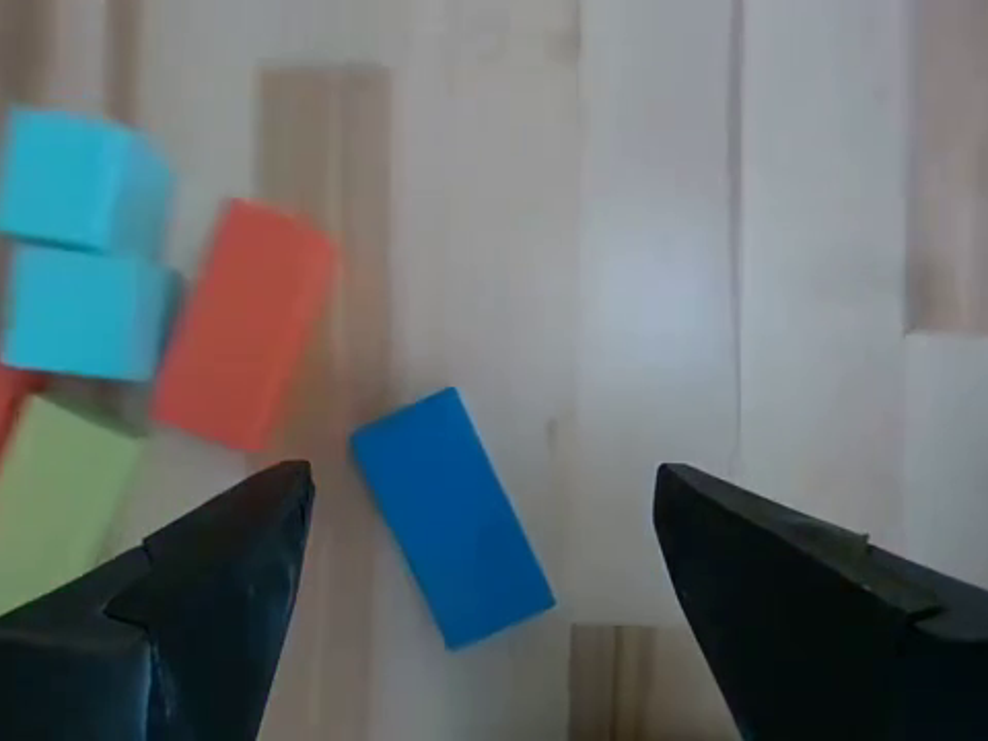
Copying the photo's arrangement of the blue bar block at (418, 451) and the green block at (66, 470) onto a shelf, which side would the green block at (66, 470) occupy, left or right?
left
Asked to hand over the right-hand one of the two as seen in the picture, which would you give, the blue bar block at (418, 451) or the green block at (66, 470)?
the blue bar block
